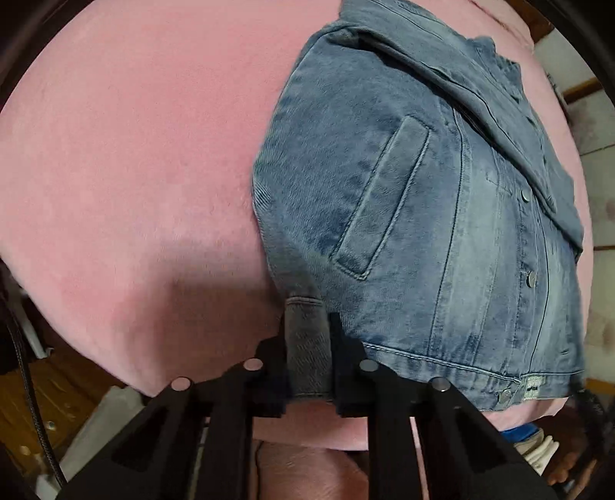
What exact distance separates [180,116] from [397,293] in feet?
0.60

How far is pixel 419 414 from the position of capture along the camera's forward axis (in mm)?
63

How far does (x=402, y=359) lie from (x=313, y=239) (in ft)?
0.32

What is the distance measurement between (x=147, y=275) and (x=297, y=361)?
0.09 m

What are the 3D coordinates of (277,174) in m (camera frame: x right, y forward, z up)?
(-0.017, 0.133, 0.050)

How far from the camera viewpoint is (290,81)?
136 millimetres

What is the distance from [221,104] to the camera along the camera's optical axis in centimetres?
12.5

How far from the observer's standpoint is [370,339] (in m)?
0.14

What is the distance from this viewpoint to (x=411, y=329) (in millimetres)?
144

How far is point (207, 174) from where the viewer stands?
12.2cm

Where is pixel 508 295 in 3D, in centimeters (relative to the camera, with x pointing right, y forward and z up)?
(18.3, 15.6, -3.2)

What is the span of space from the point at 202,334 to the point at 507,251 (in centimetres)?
25.4

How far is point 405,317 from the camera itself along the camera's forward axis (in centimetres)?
14.4

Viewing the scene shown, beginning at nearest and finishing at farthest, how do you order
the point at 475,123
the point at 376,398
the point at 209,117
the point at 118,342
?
the point at 376,398 < the point at 118,342 < the point at 209,117 < the point at 475,123

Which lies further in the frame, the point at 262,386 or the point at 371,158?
the point at 371,158

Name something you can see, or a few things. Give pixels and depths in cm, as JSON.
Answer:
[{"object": "denim jacket", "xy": [423, 215], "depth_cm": 15.2}, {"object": "pink bed", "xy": [135, 154], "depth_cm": 11.0}]

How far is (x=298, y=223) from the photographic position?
0.13m
